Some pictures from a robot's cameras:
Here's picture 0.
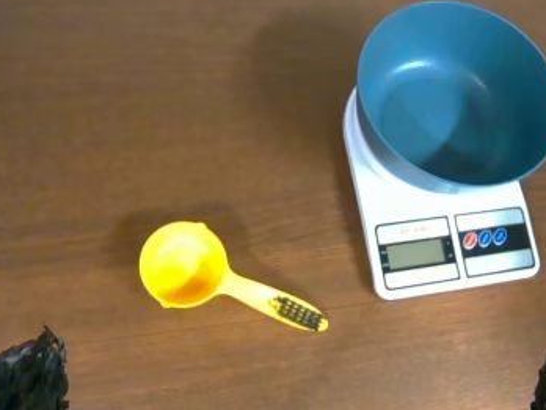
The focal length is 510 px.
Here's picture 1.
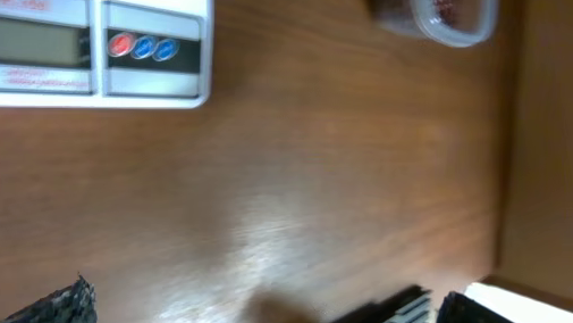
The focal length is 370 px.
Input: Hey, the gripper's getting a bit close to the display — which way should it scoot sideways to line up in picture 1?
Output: left
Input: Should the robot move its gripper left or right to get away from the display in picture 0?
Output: left
